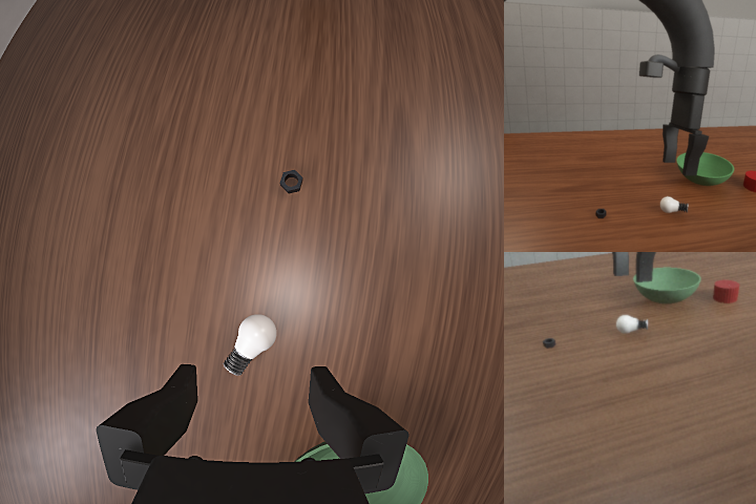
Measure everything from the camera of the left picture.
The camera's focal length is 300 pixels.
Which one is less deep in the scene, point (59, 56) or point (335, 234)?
Point (335, 234)
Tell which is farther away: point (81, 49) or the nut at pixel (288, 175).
Point (81, 49)
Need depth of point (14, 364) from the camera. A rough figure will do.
11 inches
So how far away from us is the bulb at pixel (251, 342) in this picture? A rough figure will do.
8 inches
